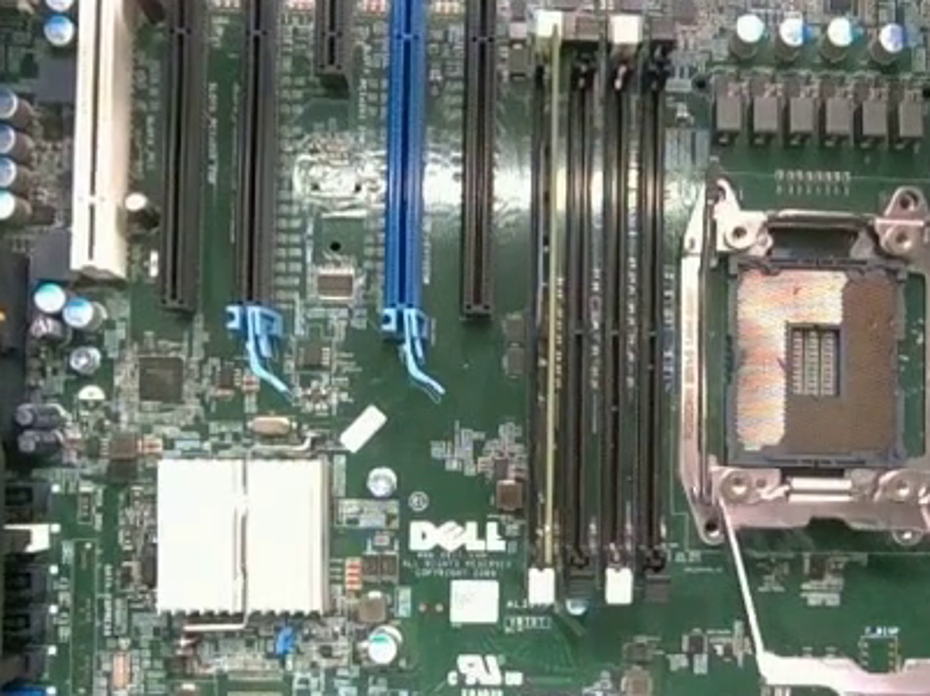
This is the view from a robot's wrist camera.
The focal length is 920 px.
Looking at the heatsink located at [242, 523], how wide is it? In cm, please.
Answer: 4.4
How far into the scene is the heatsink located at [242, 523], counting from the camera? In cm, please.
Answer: 24.6
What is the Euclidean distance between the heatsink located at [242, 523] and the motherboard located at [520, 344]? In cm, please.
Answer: 9.0
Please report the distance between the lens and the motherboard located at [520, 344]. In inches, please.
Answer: 10.1
